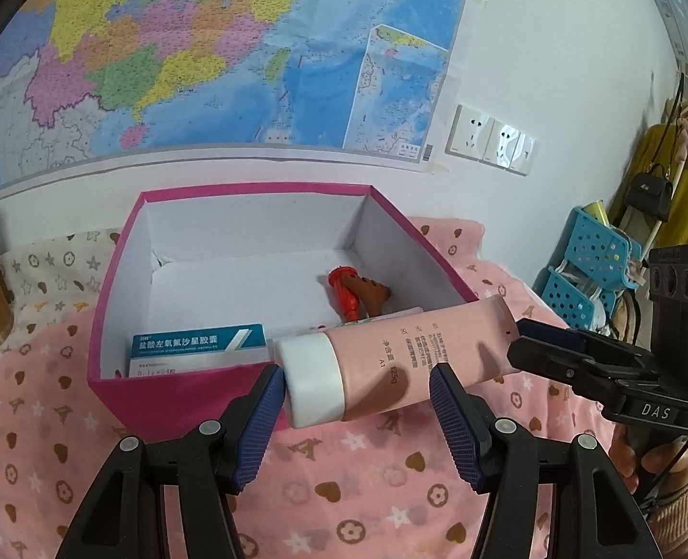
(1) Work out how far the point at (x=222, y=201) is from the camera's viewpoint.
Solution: roughly 30.9 centimetres
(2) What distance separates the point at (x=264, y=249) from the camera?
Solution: roughly 37.3 centimetres
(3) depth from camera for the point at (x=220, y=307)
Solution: roughly 29.8 centimetres
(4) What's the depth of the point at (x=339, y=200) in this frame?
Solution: roughly 36.7 centimetres
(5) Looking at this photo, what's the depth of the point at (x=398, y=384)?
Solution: roughly 12.7 centimetres
